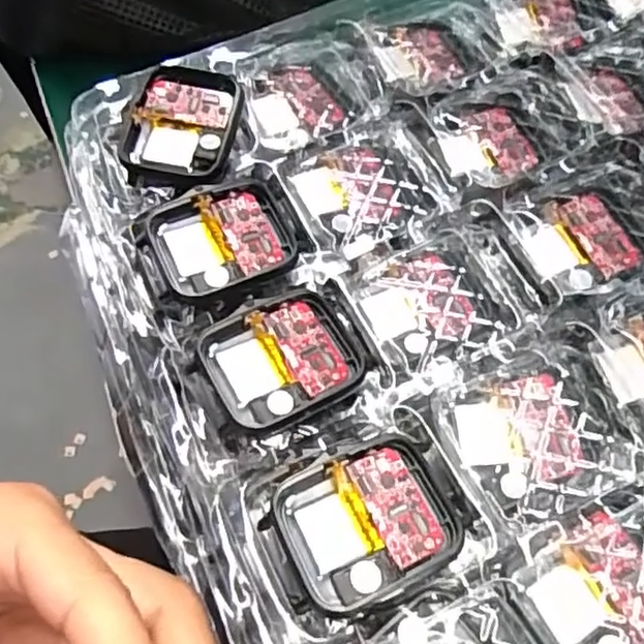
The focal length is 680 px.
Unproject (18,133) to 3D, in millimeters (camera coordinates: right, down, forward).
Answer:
(-584, -361, 1301)

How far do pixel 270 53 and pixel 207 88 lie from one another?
1.49 inches

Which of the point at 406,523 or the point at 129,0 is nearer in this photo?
the point at 406,523

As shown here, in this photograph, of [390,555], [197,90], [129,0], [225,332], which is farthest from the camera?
[129,0]

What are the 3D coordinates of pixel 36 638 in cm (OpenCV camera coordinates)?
(-8.4, 9.3, 19.9)

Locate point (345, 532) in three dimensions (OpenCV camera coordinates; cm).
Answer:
(0.6, 5.5, 17.6)

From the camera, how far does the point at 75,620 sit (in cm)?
16.2

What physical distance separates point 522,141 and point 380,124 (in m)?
0.055

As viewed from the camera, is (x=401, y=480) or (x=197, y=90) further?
(x=197, y=90)

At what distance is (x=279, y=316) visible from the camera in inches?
8.09

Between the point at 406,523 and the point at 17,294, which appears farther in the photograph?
the point at 17,294

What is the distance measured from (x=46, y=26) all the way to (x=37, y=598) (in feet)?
1.043

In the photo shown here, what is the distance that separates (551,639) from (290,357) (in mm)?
100

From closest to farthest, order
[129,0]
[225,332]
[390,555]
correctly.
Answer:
[390,555]
[225,332]
[129,0]

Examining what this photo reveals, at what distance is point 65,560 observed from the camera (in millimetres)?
174

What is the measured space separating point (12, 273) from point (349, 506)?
114.7 cm

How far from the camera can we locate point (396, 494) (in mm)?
180

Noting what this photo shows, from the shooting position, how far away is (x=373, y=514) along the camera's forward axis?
0.581 feet

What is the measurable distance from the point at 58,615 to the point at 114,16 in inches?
11.91

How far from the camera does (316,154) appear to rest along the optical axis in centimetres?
24.3

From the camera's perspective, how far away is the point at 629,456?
18.3 cm

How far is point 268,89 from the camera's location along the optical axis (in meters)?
0.265

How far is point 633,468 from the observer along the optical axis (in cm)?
18.1
